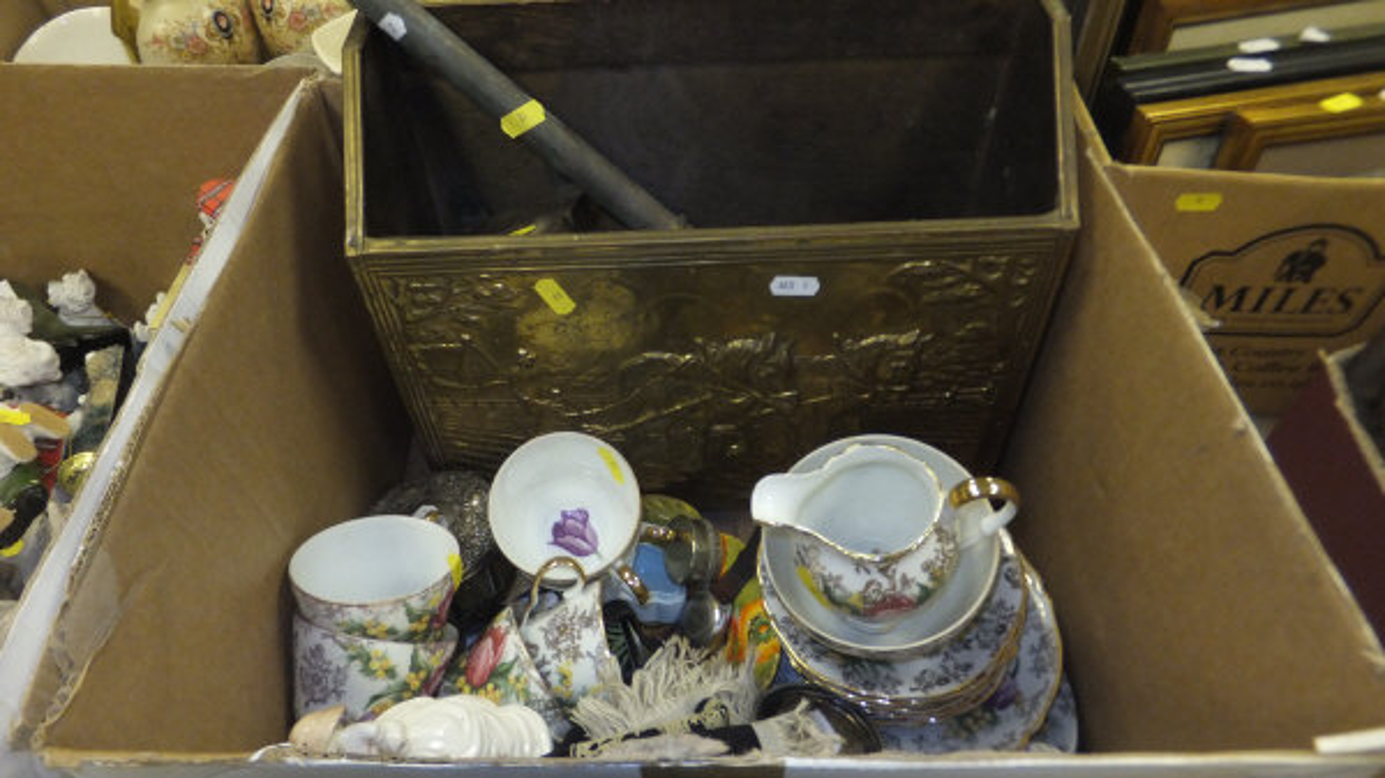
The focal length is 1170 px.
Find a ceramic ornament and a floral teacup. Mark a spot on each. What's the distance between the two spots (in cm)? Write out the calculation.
Ceramic ornament: at (428, 732), depth ≈ 48.7 cm
Floral teacup: at (569, 509), depth ≈ 64.1 cm
Gap in the image plane ≈ 8.8 cm
Depth gap = 64.1 - 48.7 = 15.4 cm
Straight-line distance = sqrt(gap in the image plane^2 + depth gap^2) = sqrt(8.8^2 + 15.4^2) = 17.7 cm
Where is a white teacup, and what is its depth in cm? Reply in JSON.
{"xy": [377, 578], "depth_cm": 61.0}
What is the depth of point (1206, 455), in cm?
49.3
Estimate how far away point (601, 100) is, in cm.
69.8
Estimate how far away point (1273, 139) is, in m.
0.68
